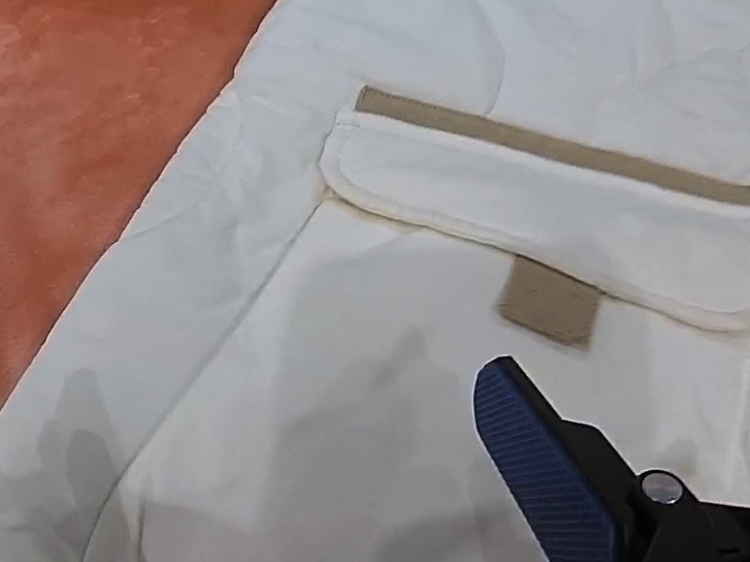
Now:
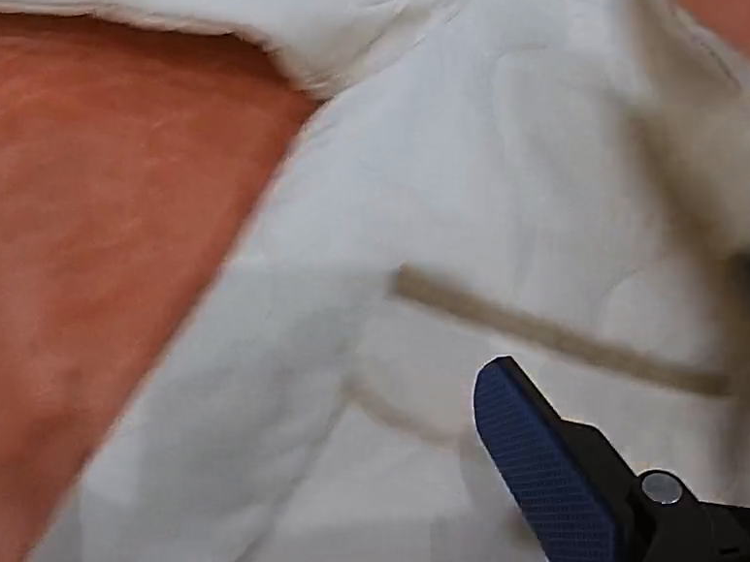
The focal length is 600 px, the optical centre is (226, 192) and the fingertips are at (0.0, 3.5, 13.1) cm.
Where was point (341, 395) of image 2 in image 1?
[312, 199]
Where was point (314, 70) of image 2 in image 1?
out of view
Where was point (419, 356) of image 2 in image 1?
[390, 166]
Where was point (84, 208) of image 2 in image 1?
[94, 91]
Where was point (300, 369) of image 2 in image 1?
[272, 180]
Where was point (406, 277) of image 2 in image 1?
[370, 95]
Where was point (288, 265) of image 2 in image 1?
[256, 97]
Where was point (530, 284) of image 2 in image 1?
[505, 96]
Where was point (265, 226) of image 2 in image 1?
[239, 72]
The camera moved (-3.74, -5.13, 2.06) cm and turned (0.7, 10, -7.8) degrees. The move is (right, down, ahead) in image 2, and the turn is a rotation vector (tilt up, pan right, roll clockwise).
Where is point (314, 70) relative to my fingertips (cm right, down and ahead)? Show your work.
Match in image 1: out of view, so can't triangulate
Depth by eye ~ 21.6 cm
Right of the camera = (x - centre x) * depth / focal length = (314 - 226) * 21.6 / 600 = 3.2 cm
Down from the camera = (y - centre y) * depth / focal length = (70 - 192) * 21.6 / 600 = -4.4 cm
From the fingertips = (right, down, depth) - fingertips = (3.2, -4.4, 21.6) - (0.0, 3.5, 13.1) = (3.2, -7.9, 8.5) cm
Between the fingers? no
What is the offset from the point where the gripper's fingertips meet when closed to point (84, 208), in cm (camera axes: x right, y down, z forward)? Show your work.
Match in image 1: (94, 91)
Lens distortion: small
With the camera's turn undone = (94, 91) rotated by (-0.7, -10, 7.8) degrees = (-5, 68)
Shift in y = 68 - 208 = -140 px
Pixels from centre = 68 - 192 = -124 px
Depth = (focal length * move down - pixels from centre * move ahead) / shift = (600 * (-5.13) - (-124) * 2.06) / (-140) = (-3078 - (-255.44)) / (-140) = -2822.56 / (-140) = 20.2 cm
Right of the camera ~ -4.9 cm
Down from the camera ~ 0.6 cm
From the fingertips = (right, down, depth) - fingertips = (-4.9, 0.6, 20.2) - (0.0, 3.5, 13.1) = (-4.9, -2.9, 7.1) cm
Between the fingers? no
